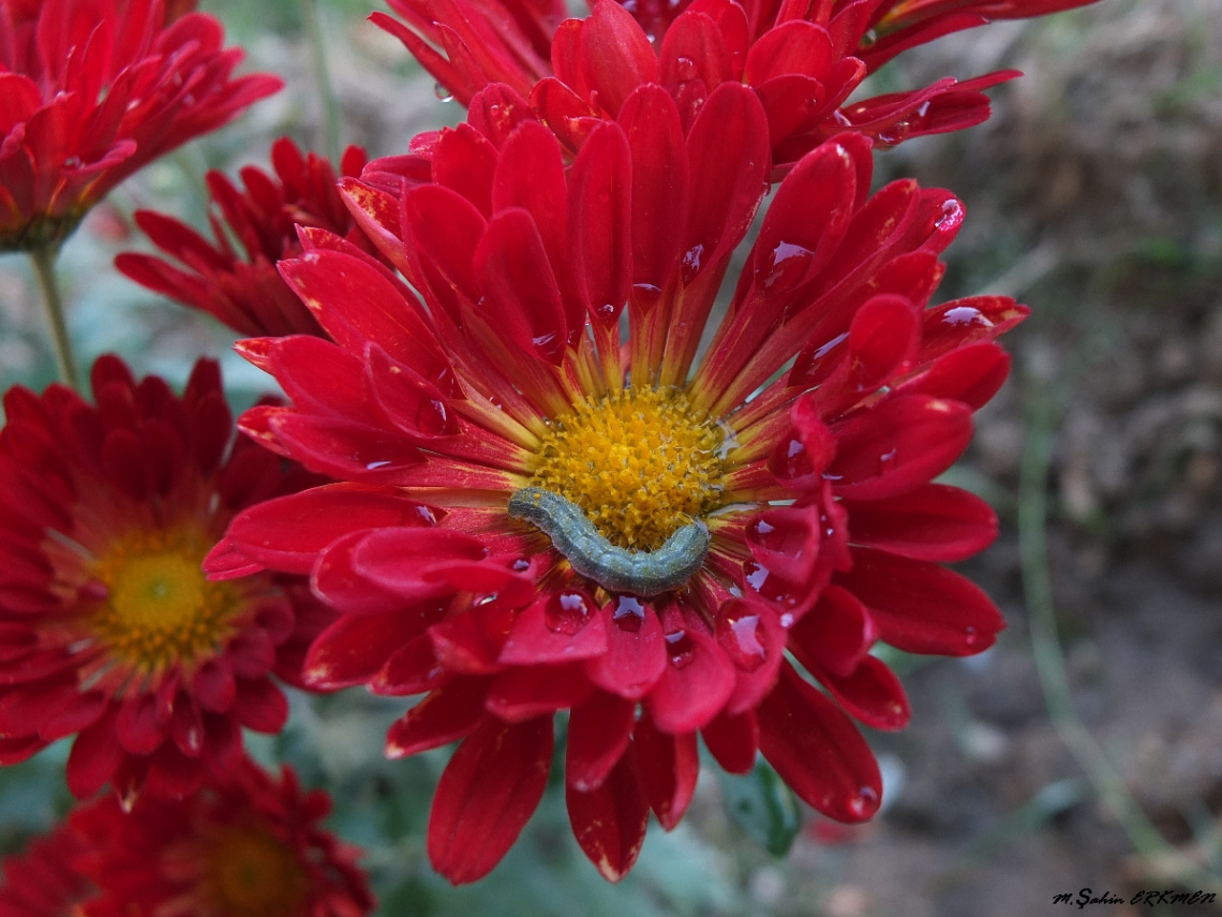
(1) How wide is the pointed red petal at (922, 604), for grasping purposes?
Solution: 0.6 centimeters
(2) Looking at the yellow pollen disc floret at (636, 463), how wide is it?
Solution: 1.4 centimeters
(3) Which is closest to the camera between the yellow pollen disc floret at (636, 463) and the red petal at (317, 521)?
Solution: The red petal
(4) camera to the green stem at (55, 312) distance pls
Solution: 12.9 centimeters
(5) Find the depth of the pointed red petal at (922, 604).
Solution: 9.2 centimeters
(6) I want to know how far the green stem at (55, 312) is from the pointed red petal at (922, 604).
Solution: 8.9 centimeters
